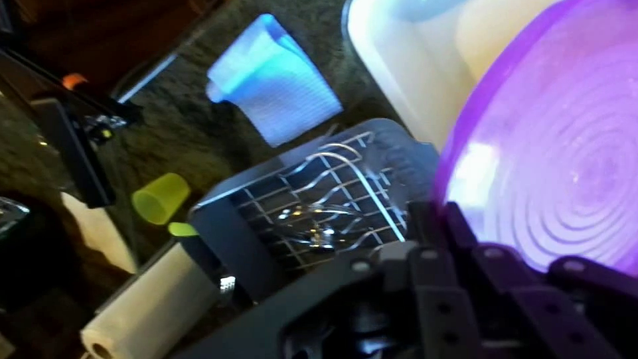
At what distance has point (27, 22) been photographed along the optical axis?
122.6cm

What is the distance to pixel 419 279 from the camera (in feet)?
0.371

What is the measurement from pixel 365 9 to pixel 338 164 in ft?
0.715

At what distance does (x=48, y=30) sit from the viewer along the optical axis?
1269 mm

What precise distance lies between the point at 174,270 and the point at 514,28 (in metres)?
0.747

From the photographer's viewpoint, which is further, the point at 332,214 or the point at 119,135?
the point at 119,135

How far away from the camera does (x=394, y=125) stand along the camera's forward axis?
666 millimetres

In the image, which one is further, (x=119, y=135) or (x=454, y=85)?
(x=119, y=135)

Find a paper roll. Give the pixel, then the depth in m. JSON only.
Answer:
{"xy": [147, 313], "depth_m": 0.878}

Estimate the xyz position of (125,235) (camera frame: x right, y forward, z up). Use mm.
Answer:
(-445, 1146, -131)

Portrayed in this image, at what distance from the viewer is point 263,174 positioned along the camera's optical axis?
2.409 feet

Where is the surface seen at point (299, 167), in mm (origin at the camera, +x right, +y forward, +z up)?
(-29, 712, 17)

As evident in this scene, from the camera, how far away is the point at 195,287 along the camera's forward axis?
0.958 metres

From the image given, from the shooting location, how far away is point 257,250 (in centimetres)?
86.5

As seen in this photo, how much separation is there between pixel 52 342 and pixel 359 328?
1.763 metres

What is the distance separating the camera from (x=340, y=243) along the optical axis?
790 mm

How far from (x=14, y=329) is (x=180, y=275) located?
36.61 inches

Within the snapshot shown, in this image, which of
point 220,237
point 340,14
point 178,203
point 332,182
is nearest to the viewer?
point 340,14

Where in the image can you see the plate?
(591, 137)
